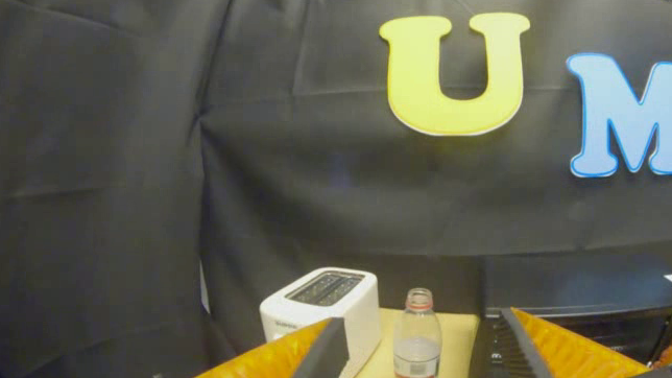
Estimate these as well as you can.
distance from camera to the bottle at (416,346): 372 mm.
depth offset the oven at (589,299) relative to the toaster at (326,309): -134 mm.
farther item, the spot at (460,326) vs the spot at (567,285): The spot at (460,326).
